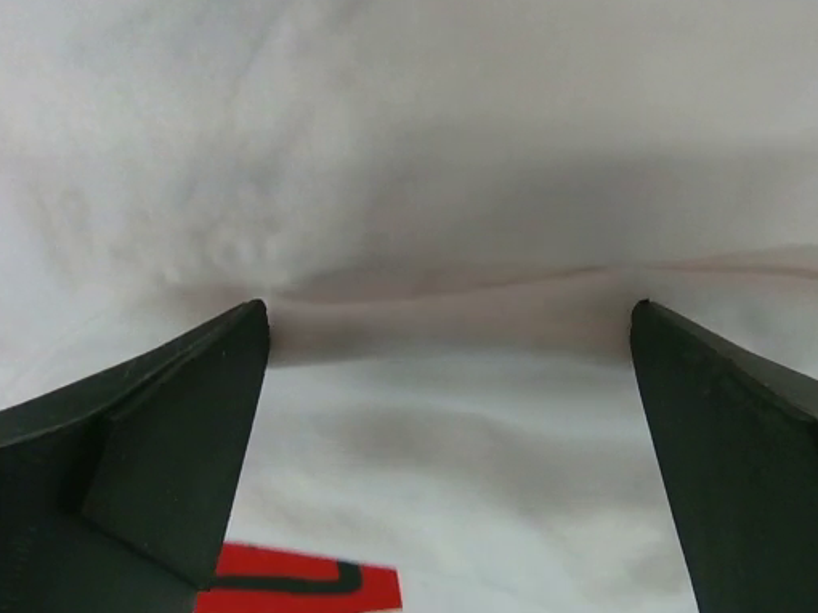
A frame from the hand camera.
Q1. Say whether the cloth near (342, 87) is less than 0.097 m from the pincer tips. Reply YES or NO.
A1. YES

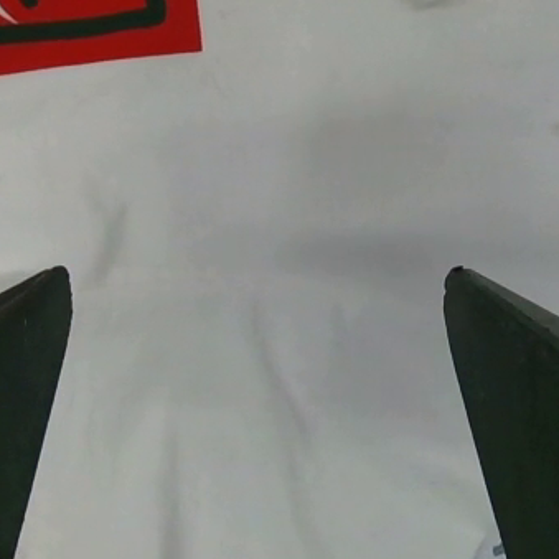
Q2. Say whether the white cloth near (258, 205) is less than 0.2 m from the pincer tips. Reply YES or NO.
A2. YES

